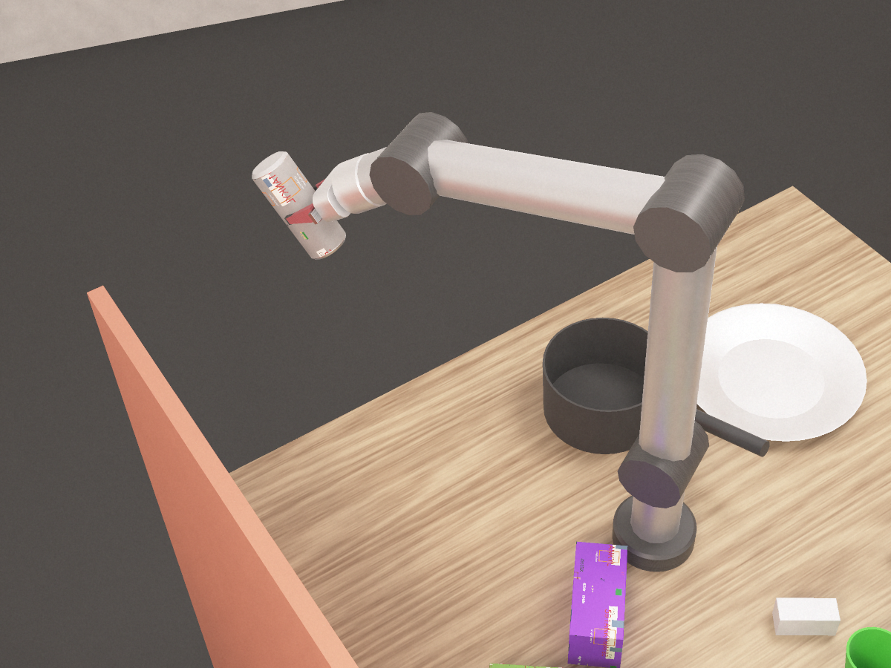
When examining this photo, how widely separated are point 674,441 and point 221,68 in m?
2.312

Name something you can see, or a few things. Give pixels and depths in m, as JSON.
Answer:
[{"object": "plate", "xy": [779, 372], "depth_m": 1.919}, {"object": "box", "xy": [598, 605], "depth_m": 1.600}]

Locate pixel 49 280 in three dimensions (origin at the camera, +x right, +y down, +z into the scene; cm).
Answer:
(-88.9, -11.9, 302.0)

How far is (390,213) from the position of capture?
312.6cm

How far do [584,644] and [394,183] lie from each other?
585mm

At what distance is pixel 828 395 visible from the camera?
6.180 feet

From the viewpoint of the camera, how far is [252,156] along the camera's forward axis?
129.34 inches

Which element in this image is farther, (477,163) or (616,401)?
(616,401)

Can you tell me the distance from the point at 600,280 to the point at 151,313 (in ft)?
3.234

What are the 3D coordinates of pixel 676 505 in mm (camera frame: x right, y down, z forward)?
(283, 210, 1647)

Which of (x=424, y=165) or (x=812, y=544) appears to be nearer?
(x=424, y=165)

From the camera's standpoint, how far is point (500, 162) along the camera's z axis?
142.8cm

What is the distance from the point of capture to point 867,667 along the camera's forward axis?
1.603m

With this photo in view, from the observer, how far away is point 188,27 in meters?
3.655

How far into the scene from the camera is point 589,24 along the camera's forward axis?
141.77 inches

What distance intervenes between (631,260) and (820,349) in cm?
107.5

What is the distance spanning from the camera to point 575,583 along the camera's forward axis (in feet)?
5.322

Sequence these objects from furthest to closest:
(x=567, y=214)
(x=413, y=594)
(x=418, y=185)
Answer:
(x=413, y=594) → (x=418, y=185) → (x=567, y=214)
